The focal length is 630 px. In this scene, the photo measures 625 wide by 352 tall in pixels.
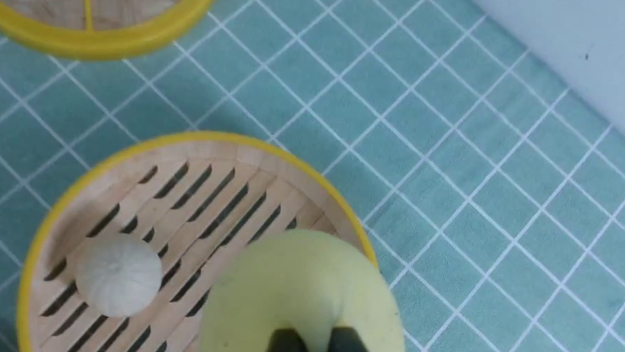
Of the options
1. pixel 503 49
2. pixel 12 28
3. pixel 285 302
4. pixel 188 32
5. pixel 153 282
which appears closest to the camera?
pixel 285 302

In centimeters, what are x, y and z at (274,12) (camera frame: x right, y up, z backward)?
(-3.3, 14.0, -55.0)

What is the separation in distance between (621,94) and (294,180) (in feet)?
1.004

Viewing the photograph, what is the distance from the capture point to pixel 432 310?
481 mm

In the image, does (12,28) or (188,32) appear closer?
(12,28)

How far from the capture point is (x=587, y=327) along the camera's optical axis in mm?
501

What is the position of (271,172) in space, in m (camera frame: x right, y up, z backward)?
(-0.030, 0.003, -0.461)

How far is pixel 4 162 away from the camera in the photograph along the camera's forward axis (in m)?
0.454

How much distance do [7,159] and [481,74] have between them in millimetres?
397

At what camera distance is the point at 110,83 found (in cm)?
49.2

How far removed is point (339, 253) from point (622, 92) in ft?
1.651

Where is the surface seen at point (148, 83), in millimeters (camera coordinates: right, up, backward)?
(-130, 73, -499)

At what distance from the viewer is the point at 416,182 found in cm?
51.8

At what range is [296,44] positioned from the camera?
0.543 metres

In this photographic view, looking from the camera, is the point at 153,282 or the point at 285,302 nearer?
the point at 285,302

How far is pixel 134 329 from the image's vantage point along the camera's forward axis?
40.4cm

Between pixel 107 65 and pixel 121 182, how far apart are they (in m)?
0.118

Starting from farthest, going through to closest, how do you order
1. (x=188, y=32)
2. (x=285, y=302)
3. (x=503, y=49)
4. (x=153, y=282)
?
(x=503, y=49), (x=188, y=32), (x=153, y=282), (x=285, y=302)

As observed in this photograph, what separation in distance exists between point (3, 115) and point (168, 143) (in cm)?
13.9

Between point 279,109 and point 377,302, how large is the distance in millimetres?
391

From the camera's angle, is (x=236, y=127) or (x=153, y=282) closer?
(x=153, y=282)

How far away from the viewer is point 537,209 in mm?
532

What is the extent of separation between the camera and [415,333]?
0.471m
